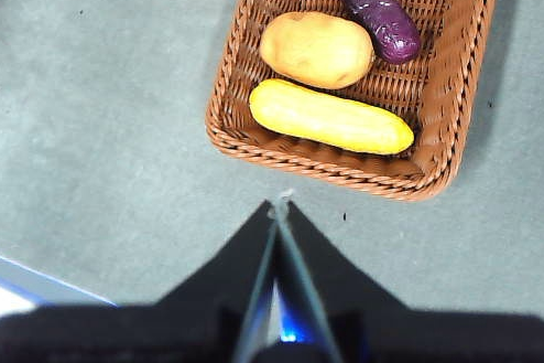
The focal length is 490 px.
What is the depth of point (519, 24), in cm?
41.6
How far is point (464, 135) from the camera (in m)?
0.344
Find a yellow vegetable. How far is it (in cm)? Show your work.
Position in the image: (286, 107)
Edge pixels: (250, 96), (411, 144)
Span in pixels = √((411 - 250)² + (144 - 96)²) = 168 px
Real span ≈ 13.1 cm
Depth = focal length · real span / span in pixels = 490 · 13.1 / 168 = 38.2 cm
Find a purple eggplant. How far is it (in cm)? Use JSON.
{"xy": [371, 6], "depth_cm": 39.0}
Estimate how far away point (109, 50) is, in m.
0.502
